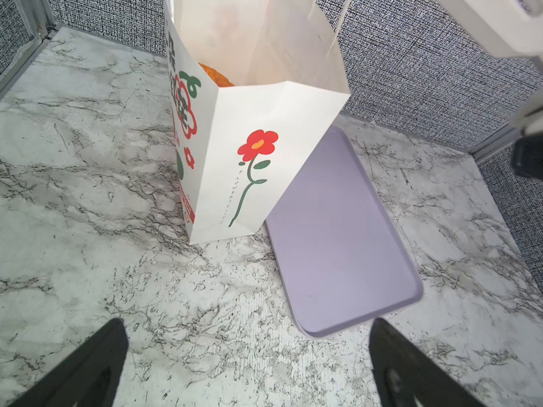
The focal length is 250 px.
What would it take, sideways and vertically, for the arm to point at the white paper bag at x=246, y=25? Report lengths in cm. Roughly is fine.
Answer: Right: 1 centimetre, then up: 12 centimetres
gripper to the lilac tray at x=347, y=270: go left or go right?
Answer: Right
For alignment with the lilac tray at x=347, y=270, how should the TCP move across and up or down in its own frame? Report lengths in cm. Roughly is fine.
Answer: Right: 18 centimetres, then down: 22 centimetres
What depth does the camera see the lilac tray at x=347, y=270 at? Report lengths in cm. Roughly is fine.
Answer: Approximately 43 centimetres
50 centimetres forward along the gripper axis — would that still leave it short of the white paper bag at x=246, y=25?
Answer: Nope
